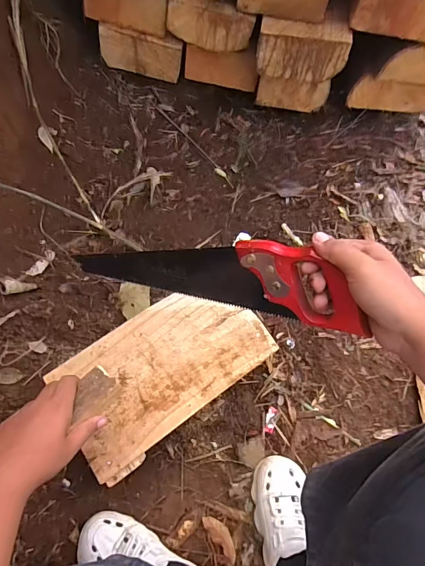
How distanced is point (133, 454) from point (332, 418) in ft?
1.324

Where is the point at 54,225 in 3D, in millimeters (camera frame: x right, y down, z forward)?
(-374, -137, 922)

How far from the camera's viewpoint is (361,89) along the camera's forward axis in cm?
109.1

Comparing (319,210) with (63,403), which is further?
(319,210)

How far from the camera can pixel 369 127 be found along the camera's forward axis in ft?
3.883

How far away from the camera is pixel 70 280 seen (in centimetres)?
87.1

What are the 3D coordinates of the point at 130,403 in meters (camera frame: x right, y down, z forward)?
(-0.139, 0.205, 0.657)

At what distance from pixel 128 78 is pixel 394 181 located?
33.14 inches

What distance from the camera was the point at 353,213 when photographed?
1001 mm

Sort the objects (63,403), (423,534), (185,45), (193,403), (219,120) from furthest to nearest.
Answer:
(219,120)
(185,45)
(193,403)
(63,403)
(423,534)

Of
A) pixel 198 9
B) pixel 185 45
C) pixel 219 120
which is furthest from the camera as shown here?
pixel 219 120

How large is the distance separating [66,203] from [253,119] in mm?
626

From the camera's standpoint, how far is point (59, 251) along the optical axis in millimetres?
905

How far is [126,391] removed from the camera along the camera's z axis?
662 mm

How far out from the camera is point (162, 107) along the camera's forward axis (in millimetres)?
1203

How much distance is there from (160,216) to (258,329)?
18.43 inches

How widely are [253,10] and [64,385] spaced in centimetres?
97.2

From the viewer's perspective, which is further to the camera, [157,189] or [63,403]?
[157,189]

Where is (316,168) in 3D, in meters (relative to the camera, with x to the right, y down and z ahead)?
(0.285, -0.315, 1.064)

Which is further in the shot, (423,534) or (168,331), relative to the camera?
(168,331)

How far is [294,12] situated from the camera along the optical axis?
0.945 metres

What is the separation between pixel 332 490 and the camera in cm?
51.5

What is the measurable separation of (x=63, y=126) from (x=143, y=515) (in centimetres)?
92.3
